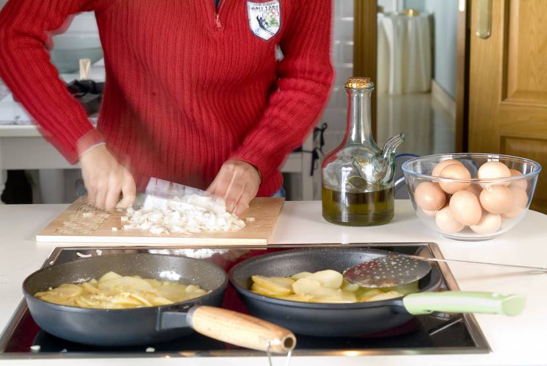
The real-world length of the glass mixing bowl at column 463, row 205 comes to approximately 0.20 metres.
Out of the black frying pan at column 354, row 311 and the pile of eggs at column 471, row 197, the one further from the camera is the pile of eggs.
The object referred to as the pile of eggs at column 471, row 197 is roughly 0.18 metres long.
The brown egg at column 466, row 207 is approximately 0.05 metres in width.
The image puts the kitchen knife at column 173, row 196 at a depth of 2.02 metres.
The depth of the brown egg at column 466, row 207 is 1.82 metres.
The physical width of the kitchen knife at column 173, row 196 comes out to 0.04 metres.
